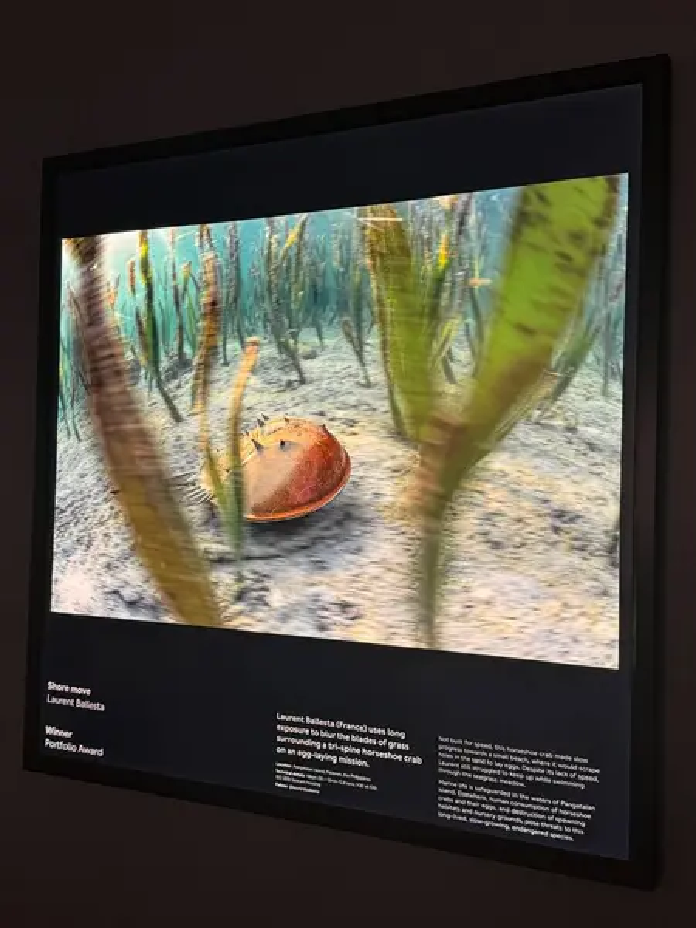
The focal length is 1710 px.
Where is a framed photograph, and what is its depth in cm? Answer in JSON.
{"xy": [365, 470], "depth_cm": 176.3}
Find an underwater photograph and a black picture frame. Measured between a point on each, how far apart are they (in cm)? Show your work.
Underwater photograph: pixel (353, 426), depth ≈ 177.4 cm
Black picture frame: pixel (636, 508), depth ≈ 162.7 cm
Offset across the image ≈ 28.1 cm
Depth offset = 177.4 - 162.7 = 14.7 cm
Straight-line distance = sqrt(offset across the image^2 + depth offset^2) = sqrt(28.1^2 + 14.7^2) = 31.7 cm
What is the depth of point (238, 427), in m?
1.836
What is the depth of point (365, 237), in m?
1.775
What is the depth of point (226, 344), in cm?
184.8
